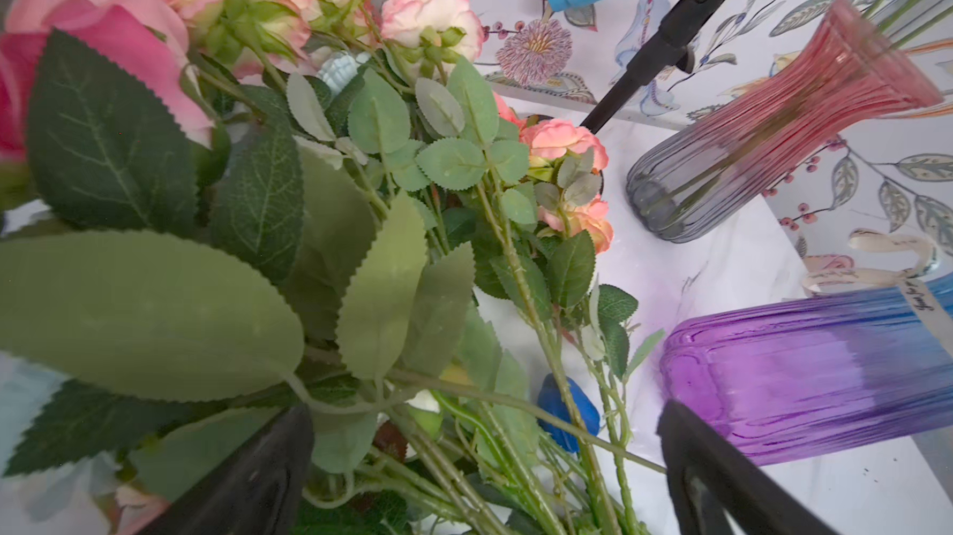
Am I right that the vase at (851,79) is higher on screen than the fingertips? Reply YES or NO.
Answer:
YES.
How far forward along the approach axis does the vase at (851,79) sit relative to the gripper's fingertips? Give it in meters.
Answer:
0.203 m.
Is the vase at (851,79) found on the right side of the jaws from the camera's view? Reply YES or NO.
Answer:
YES.
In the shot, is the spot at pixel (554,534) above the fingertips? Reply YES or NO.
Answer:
NO.
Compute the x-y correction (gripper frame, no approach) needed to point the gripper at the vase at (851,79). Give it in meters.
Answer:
0.254 m right; 0.058 m up.
